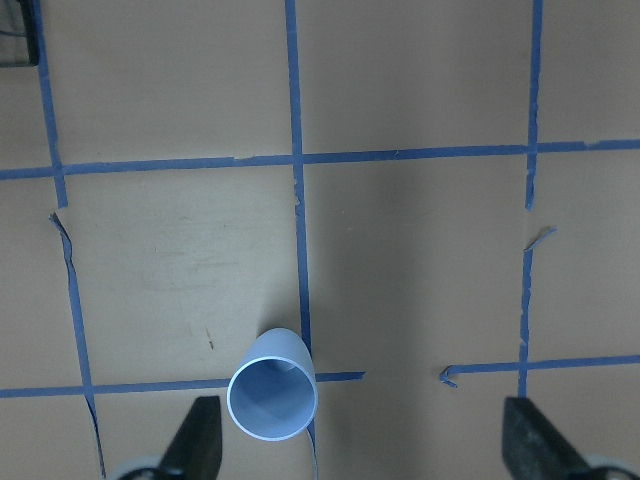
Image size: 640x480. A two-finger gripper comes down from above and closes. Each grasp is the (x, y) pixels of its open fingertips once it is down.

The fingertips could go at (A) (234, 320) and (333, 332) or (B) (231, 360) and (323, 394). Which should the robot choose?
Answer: B

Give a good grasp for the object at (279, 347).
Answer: [[225, 377], [324, 390]]

